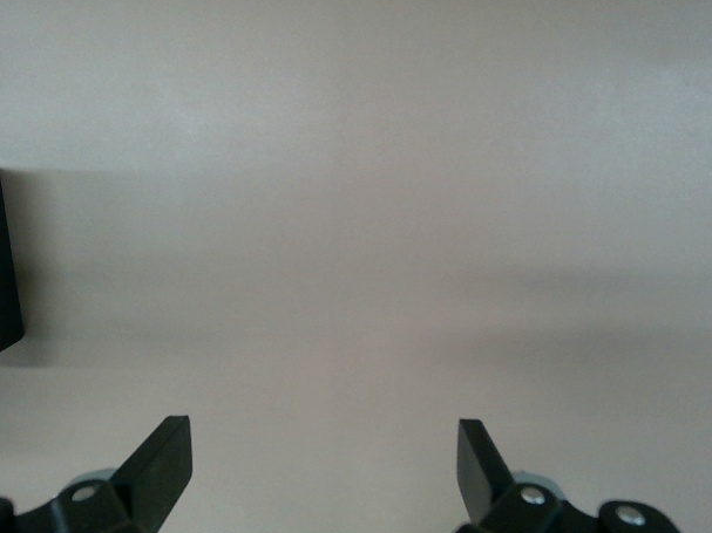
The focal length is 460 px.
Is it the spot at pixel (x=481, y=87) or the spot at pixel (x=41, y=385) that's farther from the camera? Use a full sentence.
For the spot at pixel (x=481, y=87) versus the spot at pixel (x=41, y=385), the deeper object is the spot at pixel (x=41, y=385).
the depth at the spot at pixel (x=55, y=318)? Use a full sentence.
The spot at pixel (x=55, y=318) appears at a camera distance of 58.5 centimeters.
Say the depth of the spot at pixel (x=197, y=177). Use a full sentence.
The distance from the camera to the spot at pixel (x=197, y=177) is 53.7 centimeters.
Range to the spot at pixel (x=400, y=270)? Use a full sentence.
The spot at pixel (x=400, y=270) has a depth from the camera of 54.6 centimeters.
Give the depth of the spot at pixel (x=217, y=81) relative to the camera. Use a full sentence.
The scene depth at the spot at pixel (x=217, y=81) is 51.4 centimeters.
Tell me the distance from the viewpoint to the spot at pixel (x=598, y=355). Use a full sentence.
Along the camera's viewing axis, the spot at pixel (x=598, y=355) is 55.3 centimeters out.
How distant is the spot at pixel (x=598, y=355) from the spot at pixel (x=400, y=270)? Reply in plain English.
Straight-line distance, the spot at pixel (x=400, y=270) to the spot at pixel (x=598, y=355): 26.7 centimeters.
